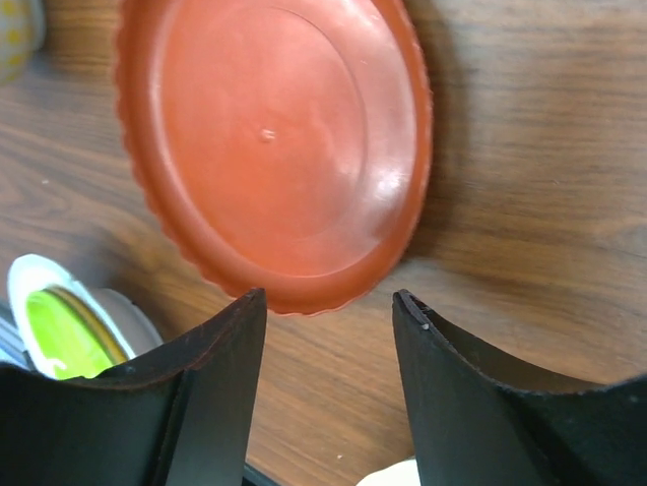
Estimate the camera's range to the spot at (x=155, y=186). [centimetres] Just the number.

23.1

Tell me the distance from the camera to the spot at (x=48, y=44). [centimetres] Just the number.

25.9

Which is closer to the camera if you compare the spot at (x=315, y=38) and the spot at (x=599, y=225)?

spot at (x=599, y=225)

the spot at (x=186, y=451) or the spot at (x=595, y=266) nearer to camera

spot at (x=186, y=451)

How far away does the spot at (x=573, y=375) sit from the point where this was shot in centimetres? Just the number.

15.2

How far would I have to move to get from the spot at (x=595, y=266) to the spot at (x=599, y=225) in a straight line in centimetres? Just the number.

1.5

